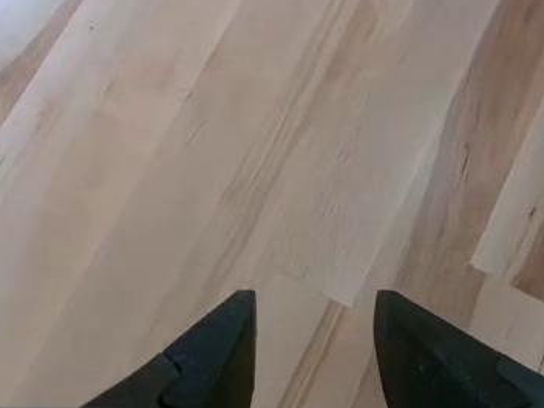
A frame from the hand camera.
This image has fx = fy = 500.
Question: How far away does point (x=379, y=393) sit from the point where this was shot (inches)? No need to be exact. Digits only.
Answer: 10

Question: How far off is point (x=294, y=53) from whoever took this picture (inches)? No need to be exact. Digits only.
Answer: 11

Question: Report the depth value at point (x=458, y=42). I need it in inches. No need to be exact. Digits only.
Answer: 11

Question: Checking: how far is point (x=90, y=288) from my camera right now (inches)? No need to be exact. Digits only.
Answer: 10

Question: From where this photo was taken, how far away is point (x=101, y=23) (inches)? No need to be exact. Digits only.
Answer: 12

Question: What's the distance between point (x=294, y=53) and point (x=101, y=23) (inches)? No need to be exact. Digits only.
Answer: 5

